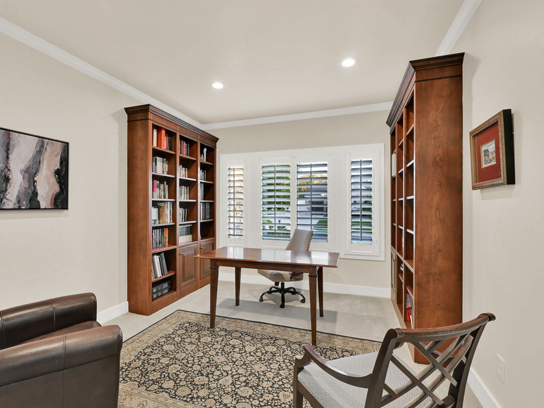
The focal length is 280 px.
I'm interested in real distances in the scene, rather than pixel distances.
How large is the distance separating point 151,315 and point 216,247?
182 cm

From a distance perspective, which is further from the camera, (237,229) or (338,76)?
(237,229)

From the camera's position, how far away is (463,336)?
112cm

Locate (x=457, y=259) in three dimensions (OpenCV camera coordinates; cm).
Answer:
(144, 44, 232)

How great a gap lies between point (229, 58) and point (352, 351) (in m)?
3.03

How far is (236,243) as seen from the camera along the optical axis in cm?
494

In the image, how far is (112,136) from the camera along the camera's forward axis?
10.6 ft

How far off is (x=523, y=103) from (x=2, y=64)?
355cm

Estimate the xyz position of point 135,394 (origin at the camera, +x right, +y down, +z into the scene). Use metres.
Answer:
(-0.96, 1.33, 1.88)

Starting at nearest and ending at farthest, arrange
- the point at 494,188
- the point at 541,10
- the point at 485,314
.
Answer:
the point at 485,314
the point at 541,10
the point at 494,188

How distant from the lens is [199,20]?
7.33ft

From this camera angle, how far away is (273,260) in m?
2.87

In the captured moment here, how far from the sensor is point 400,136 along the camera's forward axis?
347 cm

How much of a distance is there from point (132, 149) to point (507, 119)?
3.48 meters

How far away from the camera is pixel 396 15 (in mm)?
2308

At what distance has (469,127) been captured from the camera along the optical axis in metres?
2.19

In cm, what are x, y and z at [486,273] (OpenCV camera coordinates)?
(138, 46, 193)

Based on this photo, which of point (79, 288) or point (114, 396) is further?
point (79, 288)

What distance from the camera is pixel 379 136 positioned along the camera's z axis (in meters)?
4.28

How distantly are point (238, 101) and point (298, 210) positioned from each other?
1902 mm

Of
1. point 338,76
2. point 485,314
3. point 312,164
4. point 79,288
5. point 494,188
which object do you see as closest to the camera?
point 485,314

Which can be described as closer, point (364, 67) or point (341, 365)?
point (341, 365)

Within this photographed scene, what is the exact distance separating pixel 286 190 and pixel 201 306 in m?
2.22
